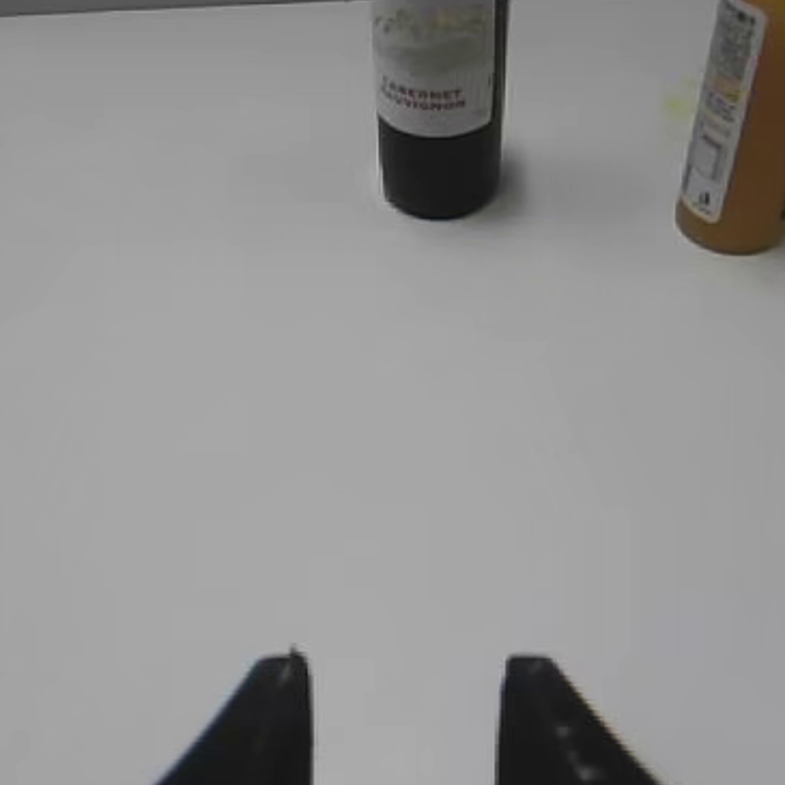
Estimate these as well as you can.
Query: Which is horizontally closer to the right edge of the image, the juice bottle located at (781, 18) or the dark wine bottle located at (437, 18)? Answer in JSON.
Result: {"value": "the juice bottle"}
Query: To stack the juice bottle located at (781, 18) on top of the dark wine bottle located at (437, 18), which way across the picture must the juice bottle located at (781, 18) be moved, right or left? Answer in JSON.
Result: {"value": "left"}
